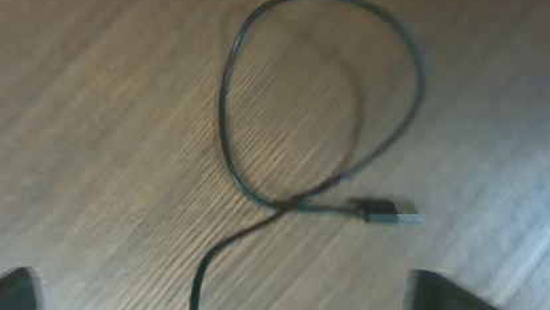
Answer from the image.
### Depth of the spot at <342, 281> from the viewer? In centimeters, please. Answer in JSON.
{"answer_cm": 23.5}

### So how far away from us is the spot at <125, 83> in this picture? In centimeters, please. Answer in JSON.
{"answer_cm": 23.2}

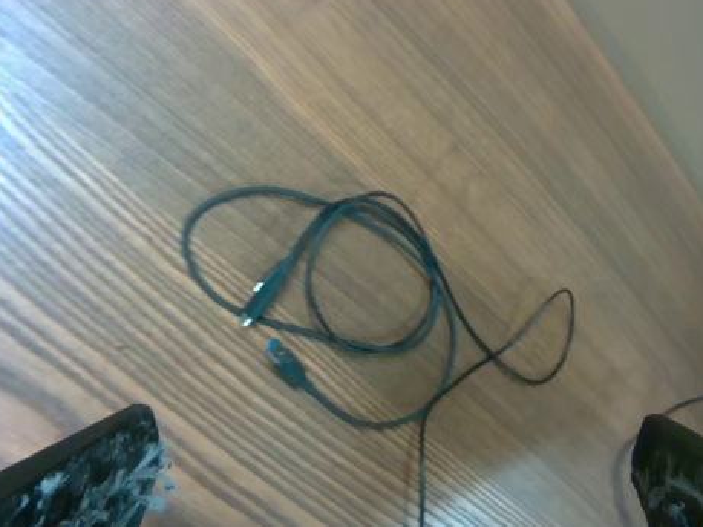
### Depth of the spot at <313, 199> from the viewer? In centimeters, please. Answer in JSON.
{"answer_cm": 37.2}

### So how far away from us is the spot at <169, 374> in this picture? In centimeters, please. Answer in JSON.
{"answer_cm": 31.3}

